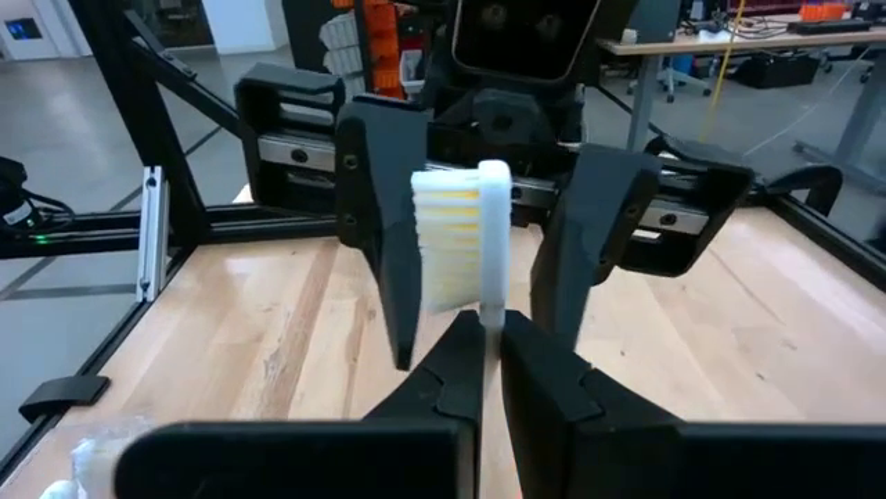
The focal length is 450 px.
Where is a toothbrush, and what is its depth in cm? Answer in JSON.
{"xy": [460, 196], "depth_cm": 8.1}
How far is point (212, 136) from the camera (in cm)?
338.9
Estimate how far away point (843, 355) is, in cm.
35.8
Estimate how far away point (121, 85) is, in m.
0.453
